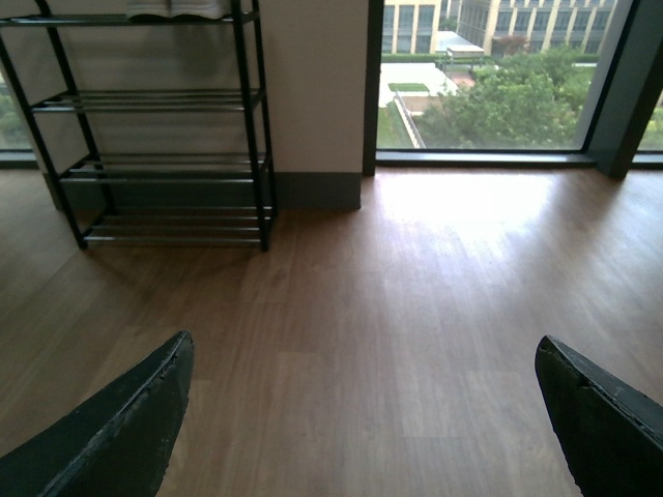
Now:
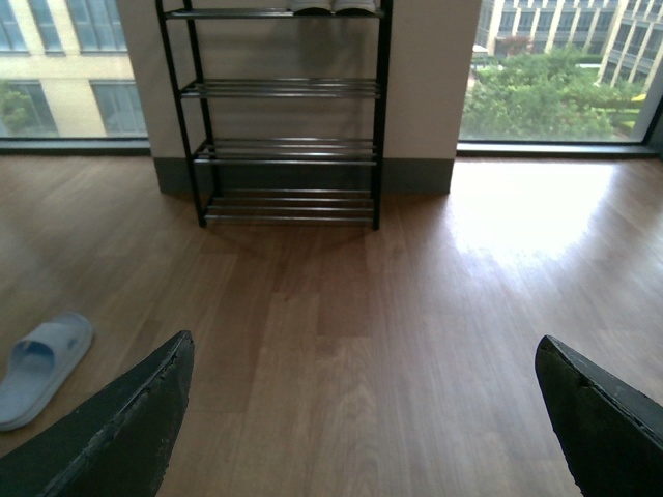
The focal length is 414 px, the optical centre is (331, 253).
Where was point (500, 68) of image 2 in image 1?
[496, 68]
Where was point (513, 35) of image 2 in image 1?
[509, 35]
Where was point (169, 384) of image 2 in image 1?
on the gripper
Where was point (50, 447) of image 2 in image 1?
on the gripper
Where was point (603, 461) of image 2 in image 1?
on the gripper
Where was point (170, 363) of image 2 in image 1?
on the gripper
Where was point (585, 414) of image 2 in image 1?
on the gripper
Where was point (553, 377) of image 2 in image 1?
on the gripper
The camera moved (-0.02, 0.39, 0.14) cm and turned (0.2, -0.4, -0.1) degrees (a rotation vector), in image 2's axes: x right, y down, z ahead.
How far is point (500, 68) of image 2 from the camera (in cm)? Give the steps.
Same point in image 1: (496, 68)
Lens distortion: small
With the camera's turn undone = (496, 68) rotated by (-0.2, 0.4, 0.1) degrees = (499, 70)
Parallax in y = 70 - 68 = 2 px, too small to triangulate
Estimated depth: about 155.4 cm
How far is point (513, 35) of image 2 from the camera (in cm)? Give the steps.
Same point in image 1: (509, 35)
Lens distortion: small
With the camera's turn undone = (509, 35) rotated by (-0.2, 0.4, 0.1) degrees = (512, 36)
Parallax in x = 512 - 513 = -1 px, too small to triangulate
Estimated depth: about 149.0 cm
